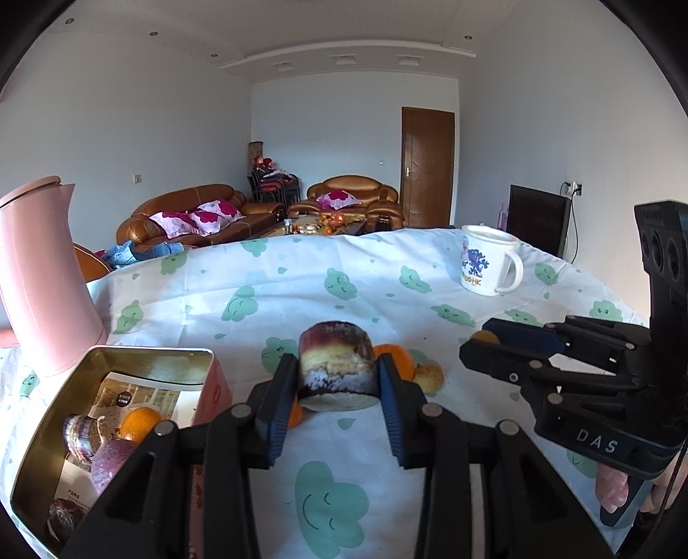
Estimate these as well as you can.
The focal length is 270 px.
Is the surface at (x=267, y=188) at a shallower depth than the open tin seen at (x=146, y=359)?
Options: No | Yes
No
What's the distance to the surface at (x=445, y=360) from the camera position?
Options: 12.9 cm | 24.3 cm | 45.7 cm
24.3 cm
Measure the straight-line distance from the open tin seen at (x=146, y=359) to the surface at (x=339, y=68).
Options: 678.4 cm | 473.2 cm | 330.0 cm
473.2 cm
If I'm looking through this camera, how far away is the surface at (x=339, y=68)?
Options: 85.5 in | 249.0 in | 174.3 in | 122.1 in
122.1 in
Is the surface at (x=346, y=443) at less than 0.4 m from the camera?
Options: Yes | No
Yes
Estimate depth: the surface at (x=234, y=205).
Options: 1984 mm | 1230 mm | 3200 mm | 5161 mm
3200 mm
